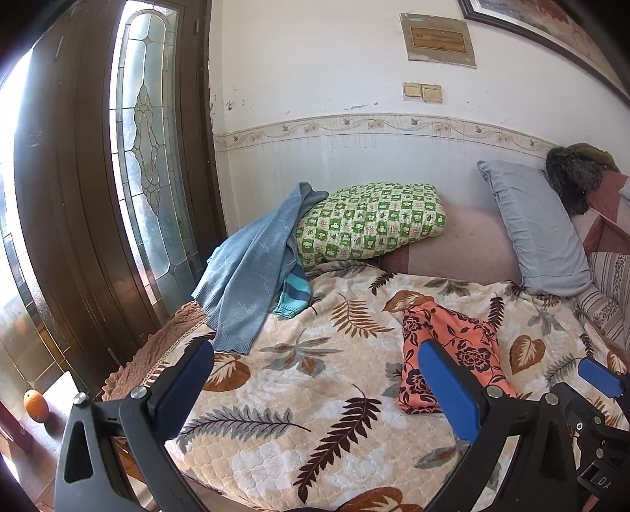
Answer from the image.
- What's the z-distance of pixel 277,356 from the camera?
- About 0.490 m
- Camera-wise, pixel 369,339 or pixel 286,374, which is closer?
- Pixel 286,374
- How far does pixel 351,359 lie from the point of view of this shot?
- About 0.482 m
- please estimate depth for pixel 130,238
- About 0.739 m
